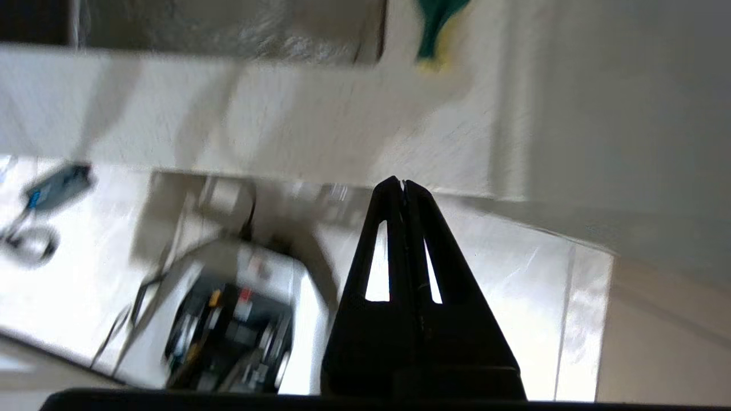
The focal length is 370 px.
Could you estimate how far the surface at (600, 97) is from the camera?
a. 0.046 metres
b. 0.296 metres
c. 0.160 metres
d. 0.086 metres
b
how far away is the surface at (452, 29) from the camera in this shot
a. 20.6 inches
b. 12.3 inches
b
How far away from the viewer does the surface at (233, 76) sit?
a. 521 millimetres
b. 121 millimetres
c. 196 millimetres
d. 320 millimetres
d
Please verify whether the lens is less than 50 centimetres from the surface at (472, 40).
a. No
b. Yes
b
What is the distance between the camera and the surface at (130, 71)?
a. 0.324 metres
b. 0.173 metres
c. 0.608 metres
a
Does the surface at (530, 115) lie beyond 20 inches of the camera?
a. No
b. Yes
a
